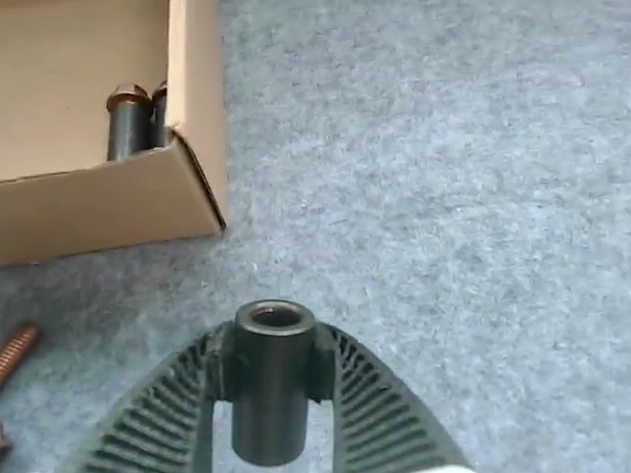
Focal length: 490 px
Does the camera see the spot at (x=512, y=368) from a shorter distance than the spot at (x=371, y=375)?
No.
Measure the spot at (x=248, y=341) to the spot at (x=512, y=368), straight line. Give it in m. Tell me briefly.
roughly 0.109m
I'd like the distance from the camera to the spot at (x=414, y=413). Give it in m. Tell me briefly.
About 0.092m from the camera.
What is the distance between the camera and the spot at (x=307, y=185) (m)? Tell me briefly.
I'd say 0.218m.
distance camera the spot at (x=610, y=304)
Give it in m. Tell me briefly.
It's 0.181m away.
